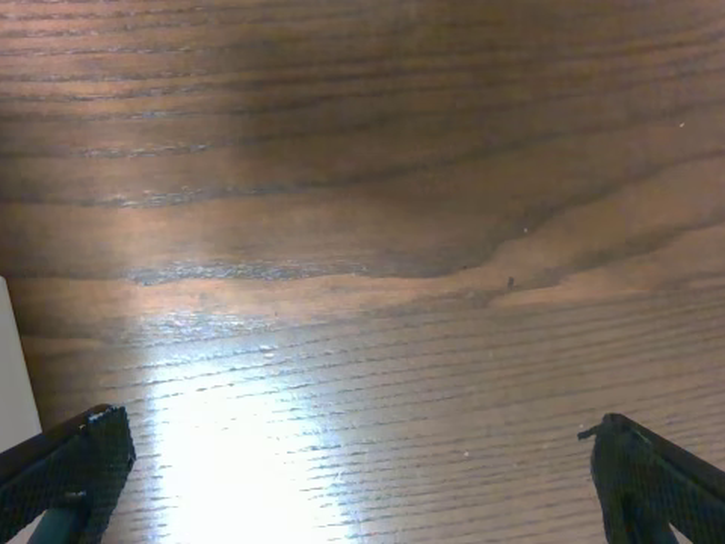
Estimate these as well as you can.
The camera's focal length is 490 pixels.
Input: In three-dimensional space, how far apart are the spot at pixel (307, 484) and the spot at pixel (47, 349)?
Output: 10.4 centimeters
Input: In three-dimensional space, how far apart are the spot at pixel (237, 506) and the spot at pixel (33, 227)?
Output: 12.2 centimeters
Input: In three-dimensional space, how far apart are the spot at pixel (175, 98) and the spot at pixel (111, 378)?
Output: 9.9 centimeters
